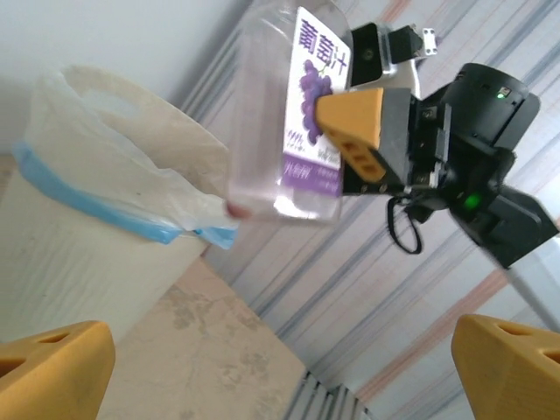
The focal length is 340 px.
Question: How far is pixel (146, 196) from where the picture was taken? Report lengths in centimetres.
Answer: Close to 30.6 cm.

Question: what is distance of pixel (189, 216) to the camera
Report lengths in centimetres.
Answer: The depth is 33.2 cm.

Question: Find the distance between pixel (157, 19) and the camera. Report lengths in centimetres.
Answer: 70.6 cm or so.

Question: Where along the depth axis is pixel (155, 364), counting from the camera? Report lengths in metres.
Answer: Approximately 0.512 m.

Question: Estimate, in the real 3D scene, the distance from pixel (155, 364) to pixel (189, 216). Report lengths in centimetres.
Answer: Approximately 30.7 cm.

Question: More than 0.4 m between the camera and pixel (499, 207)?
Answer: No.

